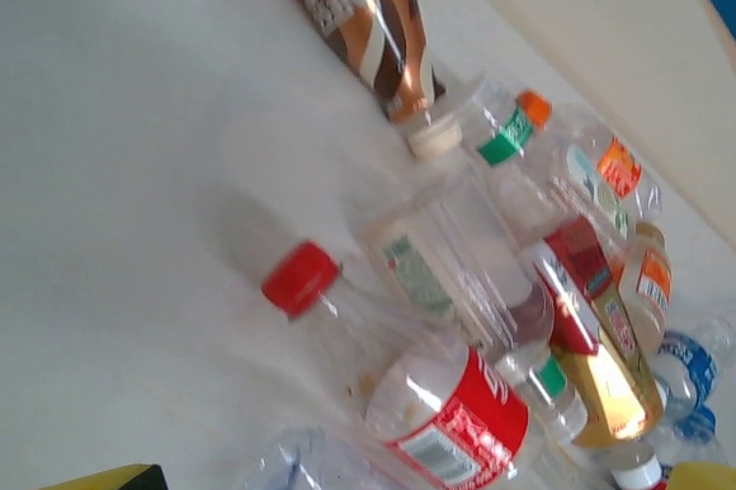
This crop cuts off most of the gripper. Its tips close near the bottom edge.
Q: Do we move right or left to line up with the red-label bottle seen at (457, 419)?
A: Pretty sure it's right.
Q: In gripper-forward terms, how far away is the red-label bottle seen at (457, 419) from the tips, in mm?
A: 94 mm.
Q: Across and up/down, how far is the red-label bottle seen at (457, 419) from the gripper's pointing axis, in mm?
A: It's 18 mm to the right and 59 mm down.
